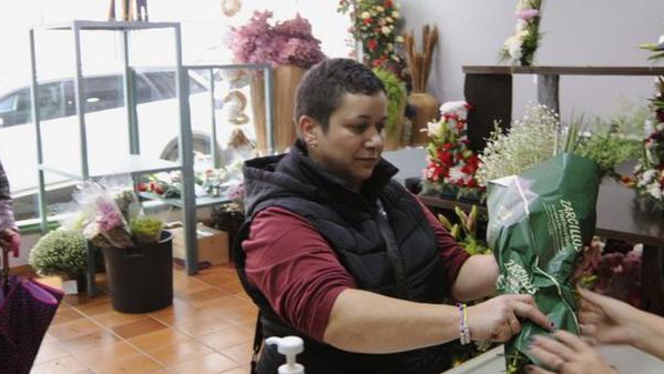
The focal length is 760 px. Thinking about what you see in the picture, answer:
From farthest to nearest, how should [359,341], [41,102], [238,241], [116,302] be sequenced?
[41,102] → [116,302] → [238,241] → [359,341]

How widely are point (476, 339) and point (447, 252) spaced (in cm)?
50

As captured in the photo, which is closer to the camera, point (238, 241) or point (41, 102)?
point (238, 241)

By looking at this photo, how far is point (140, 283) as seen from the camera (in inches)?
182

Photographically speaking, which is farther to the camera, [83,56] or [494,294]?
[83,56]

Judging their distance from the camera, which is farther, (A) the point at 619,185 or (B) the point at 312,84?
(A) the point at 619,185

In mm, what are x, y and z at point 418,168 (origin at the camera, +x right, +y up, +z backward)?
(530, 114, -4554)

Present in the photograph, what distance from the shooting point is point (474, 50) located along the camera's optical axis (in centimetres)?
656

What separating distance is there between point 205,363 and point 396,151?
1750mm

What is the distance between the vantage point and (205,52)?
6.36 m

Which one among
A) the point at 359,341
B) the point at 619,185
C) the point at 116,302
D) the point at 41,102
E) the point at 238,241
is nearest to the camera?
the point at 359,341

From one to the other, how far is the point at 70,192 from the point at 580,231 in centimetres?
513

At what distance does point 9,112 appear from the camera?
560cm

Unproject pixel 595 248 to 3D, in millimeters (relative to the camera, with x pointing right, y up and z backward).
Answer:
(509, -118, -1410)

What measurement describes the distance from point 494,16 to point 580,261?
5.34 meters

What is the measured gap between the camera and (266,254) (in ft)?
4.89

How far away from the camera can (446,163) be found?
9.66ft

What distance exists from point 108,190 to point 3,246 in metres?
1.60

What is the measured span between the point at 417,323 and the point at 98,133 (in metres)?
4.94

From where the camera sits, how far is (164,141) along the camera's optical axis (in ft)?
20.2

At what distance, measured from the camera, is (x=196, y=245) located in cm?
547

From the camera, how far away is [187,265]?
5.38 m

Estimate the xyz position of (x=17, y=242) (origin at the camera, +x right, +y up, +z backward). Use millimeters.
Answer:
(-1319, -234, -3399)
